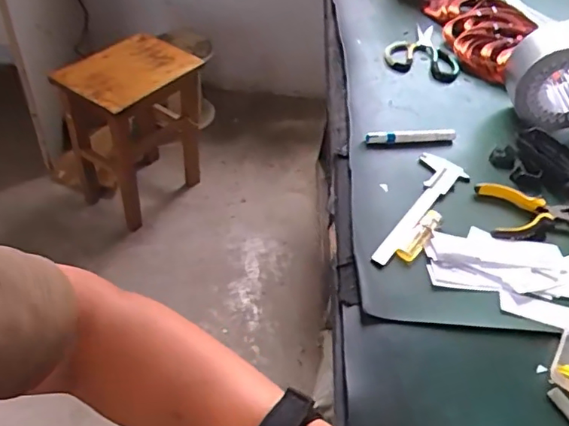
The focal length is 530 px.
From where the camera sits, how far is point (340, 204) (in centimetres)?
66.4

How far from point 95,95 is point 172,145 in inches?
19.44

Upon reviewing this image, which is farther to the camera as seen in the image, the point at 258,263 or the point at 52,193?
the point at 52,193

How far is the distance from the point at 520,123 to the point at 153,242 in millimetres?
1063

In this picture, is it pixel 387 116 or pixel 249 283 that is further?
pixel 249 283

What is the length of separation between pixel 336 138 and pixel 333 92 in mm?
137

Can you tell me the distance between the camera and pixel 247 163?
1810mm

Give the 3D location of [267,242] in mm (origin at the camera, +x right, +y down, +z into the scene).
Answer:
(-51, 89, 1586)

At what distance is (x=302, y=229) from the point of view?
1.60 m

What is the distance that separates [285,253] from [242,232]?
0.16 m

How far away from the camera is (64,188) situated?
171.0 cm

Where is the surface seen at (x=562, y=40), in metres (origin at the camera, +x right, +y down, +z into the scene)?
(0.432, -0.267, 0.811)

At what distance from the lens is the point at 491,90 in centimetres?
92.1

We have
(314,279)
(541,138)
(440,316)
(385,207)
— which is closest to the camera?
(440,316)

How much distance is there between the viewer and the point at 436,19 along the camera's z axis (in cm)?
106.3

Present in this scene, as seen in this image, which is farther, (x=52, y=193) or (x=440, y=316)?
(x=52, y=193)

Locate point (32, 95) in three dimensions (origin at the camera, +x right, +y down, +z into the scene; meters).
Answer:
(-0.761, -0.357, 1.594)

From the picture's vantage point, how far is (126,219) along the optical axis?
5.279 ft

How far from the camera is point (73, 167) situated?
5.498 ft

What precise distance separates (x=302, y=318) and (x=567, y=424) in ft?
2.98

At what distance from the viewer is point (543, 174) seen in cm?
72.6

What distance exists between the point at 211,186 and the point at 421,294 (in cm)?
122.5

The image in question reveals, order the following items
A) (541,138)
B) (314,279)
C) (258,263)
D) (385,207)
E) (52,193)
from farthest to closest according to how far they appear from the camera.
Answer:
1. (52,193)
2. (258,263)
3. (314,279)
4. (541,138)
5. (385,207)
